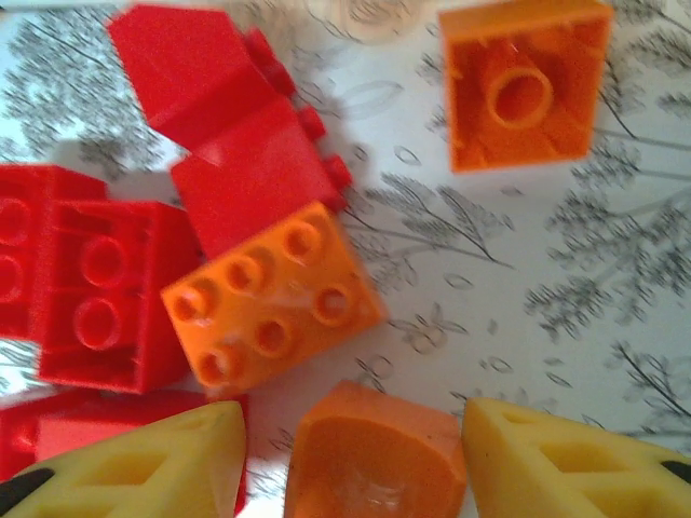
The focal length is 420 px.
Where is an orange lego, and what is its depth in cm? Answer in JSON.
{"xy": [524, 58], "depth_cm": 8.8}
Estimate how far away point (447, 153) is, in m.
0.114
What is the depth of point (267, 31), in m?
0.128
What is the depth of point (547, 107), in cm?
9.1
